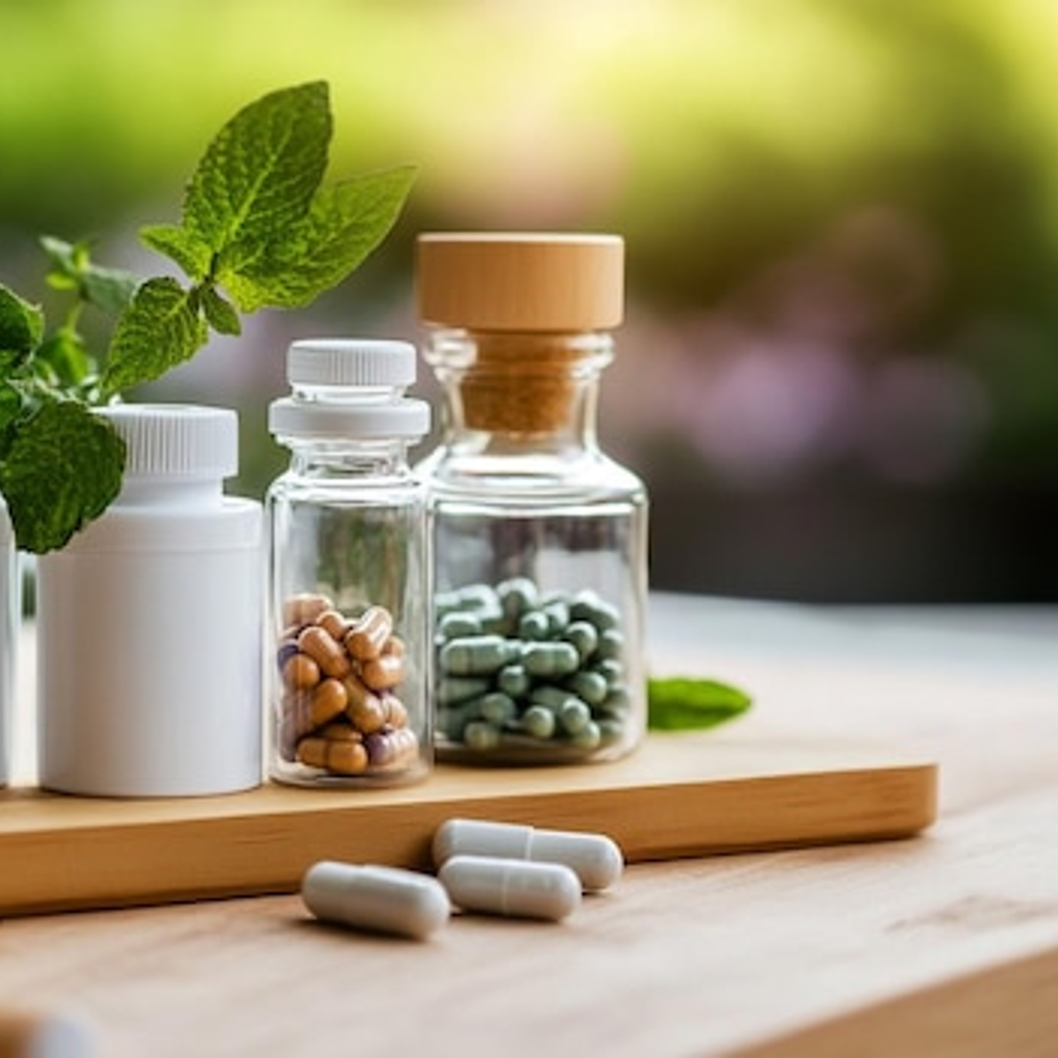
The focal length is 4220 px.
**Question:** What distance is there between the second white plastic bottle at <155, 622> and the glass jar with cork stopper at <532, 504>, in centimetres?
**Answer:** Somewhere around 12.1 cm.

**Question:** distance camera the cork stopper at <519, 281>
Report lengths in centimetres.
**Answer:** It's about 94.2 cm away.

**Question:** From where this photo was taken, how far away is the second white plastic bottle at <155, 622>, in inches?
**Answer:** The camera is 34.8 in from the second white plastic bottle at <155, 622>.

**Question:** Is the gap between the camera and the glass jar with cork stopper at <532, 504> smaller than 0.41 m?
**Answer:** No

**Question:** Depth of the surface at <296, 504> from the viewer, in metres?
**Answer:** Approximately 0.920 m.

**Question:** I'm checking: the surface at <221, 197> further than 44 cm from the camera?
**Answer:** Yes

